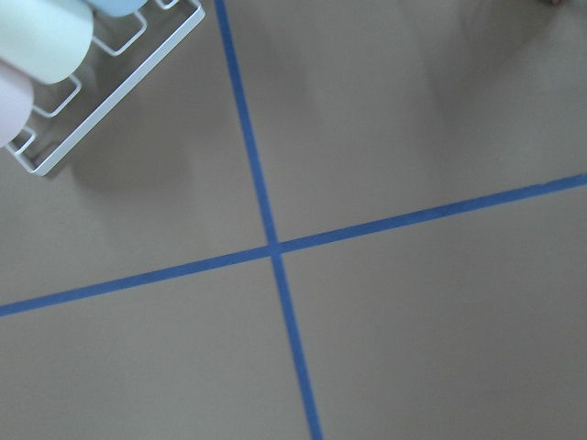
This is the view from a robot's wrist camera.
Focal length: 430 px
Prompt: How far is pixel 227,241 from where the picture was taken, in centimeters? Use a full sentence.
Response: The distance from the camera to pixel 227,241 comes out to 37.9 centimeters.

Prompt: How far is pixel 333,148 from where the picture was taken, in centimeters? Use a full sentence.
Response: The distance from the camera to pixel 333,148 comes out to 37.8 centimeters.

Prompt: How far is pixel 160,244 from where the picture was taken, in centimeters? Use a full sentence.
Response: The distance from the camera to pixel 160,244 comes out to 38.6 centimeters.

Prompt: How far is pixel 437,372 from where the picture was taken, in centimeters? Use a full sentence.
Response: The distance from the camera to pixel 437,372 comes out to 34.7 centimeters.

